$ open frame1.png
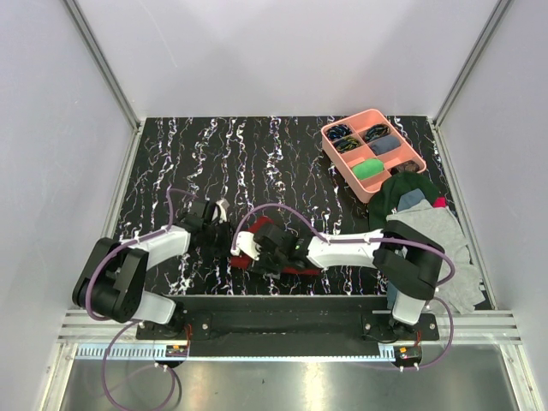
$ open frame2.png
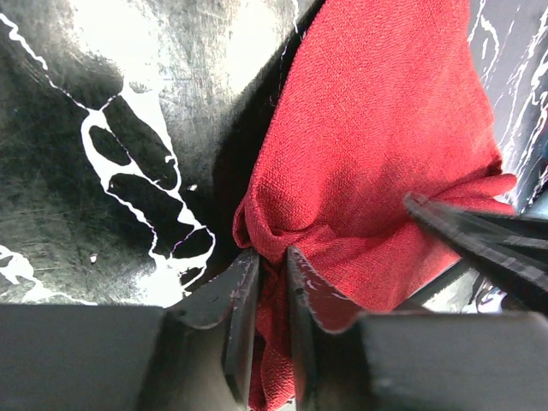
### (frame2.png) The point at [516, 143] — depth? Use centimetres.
28.6

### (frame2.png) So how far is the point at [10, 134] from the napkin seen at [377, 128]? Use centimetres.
13.8

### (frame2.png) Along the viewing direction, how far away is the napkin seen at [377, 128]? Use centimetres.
15.8

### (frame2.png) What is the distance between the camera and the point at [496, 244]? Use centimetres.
15.4

